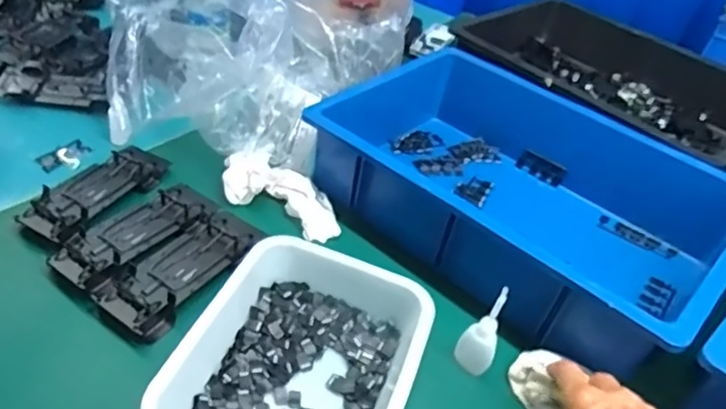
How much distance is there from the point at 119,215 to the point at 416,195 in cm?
33.2

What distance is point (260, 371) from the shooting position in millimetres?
521

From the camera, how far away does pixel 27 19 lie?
1.01 m

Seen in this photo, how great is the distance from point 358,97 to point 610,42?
0.60 meters

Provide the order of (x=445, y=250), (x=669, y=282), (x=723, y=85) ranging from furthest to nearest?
(x=723, y=85) → (x=669, y=282) → (x=445, y=250)

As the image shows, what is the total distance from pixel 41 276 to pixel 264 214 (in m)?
0.26

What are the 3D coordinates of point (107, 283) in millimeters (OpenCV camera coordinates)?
(-257, 79, 556)

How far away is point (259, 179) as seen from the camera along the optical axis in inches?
27.79

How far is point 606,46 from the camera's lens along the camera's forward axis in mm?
1122

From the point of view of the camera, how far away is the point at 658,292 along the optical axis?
2.303 ft

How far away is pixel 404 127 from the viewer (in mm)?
880

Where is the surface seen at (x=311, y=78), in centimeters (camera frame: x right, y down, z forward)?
(-7.3, -17.0, 79.7)

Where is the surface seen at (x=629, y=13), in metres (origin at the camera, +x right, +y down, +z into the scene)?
(1.074, -0.775, 2.571)

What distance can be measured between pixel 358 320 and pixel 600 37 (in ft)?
2.65

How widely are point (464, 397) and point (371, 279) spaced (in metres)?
0.14

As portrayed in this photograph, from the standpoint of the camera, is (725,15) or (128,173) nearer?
(128,173)

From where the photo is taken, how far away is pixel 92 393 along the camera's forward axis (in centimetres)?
47.6

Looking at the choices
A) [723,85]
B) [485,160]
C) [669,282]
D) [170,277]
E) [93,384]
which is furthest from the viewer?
[723,85]

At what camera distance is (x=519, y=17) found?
1187 millimetres

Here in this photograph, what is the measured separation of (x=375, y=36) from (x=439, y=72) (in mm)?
116

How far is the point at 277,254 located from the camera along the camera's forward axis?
58.6cm

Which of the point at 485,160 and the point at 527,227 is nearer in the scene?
the point at 527,227
